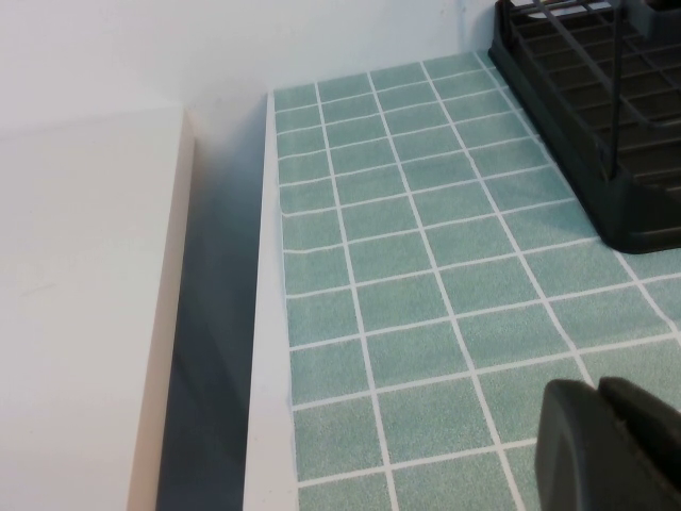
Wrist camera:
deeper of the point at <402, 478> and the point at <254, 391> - the point at <254, 391>
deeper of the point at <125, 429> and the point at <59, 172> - the point at <59, 172>
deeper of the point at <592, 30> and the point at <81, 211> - the point at <592, 30>
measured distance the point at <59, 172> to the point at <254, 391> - 0.313m
